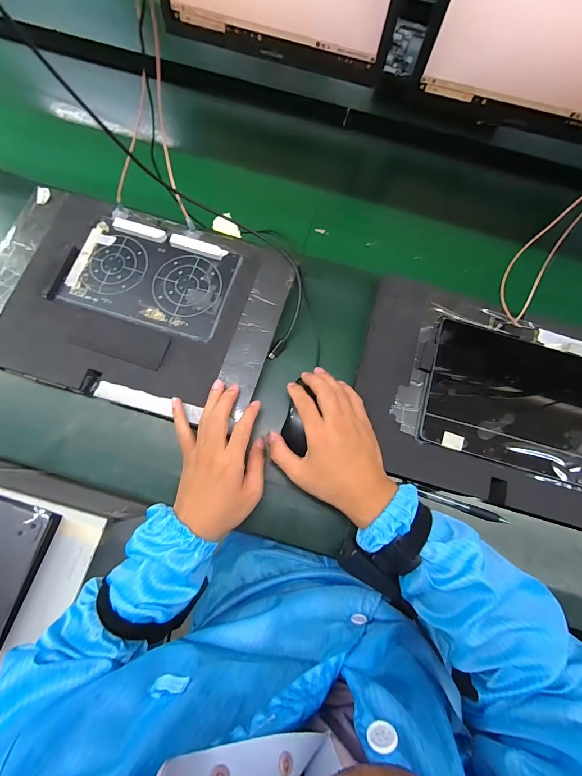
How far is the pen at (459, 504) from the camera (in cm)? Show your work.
Edge pixels: (397, 483), (507, 522)
Real size parallel to the image plane ≈ 14.8 cm
Size in the image = √((507 − 397)² + (522 − 483)²) = 117 px
Focal length ≈ 320 px
Distance = focal length × real size ÷ size in the image = 320 × 14.8 ÷ 117 = 40.5 cm
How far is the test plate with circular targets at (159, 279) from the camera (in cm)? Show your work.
Edge pixels: (78, 253), (225, 299)
Real size parallel to the image plane ≈ 20.5 cm
Size in the image = √((225 − 78)² + (299 − 253)²) = 154 px
Distance = focal length × real size ÷ size in the image = 320 × 20.5 ÷ 154 = 42.6 cm
